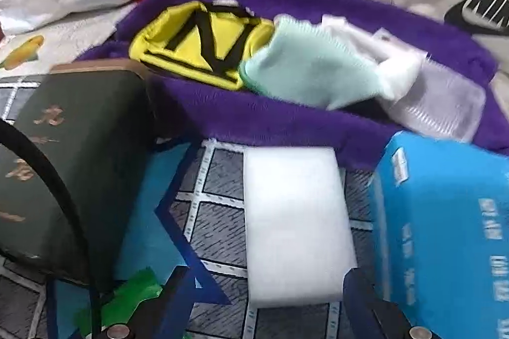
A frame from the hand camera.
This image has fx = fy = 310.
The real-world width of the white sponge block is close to 0.048 metres.
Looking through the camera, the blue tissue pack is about 0.112 metres away.
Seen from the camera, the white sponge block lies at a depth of 0.132 metres.
